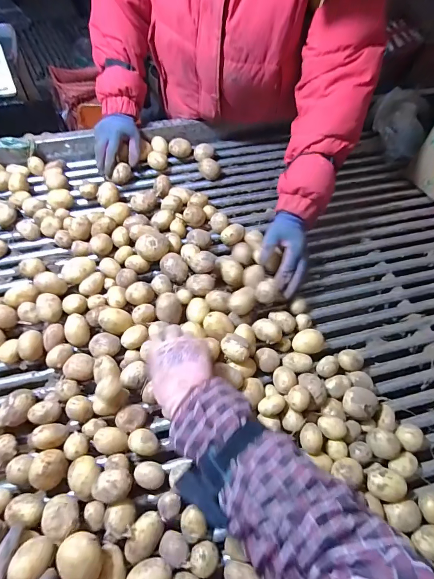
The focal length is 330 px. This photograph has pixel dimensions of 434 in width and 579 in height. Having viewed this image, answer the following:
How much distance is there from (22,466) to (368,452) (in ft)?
1.59

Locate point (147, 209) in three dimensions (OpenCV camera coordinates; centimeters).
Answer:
(-14.5, -16.7, 68.9)

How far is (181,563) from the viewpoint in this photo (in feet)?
1.33

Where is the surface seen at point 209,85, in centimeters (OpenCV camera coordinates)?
(-1.6, -41.6, 67.3)

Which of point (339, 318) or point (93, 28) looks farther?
point (93, 28)

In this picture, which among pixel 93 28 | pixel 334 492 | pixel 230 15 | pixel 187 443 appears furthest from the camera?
pixel 93 28

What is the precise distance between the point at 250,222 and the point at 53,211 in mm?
410

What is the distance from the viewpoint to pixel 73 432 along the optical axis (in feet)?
1.58

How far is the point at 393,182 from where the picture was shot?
2.554 feet

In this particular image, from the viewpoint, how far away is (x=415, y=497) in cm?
47.0

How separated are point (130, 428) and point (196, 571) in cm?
19.1

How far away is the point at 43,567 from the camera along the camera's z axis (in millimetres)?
378

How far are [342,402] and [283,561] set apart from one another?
28.0cm

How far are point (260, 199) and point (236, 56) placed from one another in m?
0.27

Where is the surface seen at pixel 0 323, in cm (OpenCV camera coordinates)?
(-35.7, 5.5, 54.3)

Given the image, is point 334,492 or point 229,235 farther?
point 229,235

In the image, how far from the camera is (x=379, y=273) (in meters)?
0.67

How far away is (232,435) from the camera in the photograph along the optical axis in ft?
1.13

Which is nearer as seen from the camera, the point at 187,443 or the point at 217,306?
the point at 187,443

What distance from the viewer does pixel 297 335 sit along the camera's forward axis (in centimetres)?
56.3

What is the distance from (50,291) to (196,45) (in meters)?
0.53

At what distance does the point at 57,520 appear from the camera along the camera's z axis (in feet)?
1.28

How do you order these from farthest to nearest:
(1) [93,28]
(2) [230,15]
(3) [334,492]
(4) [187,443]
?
1. (1) [93,28]
2. (2) [230,15]
3. (4) [187,443]
4. (3) [334,492]
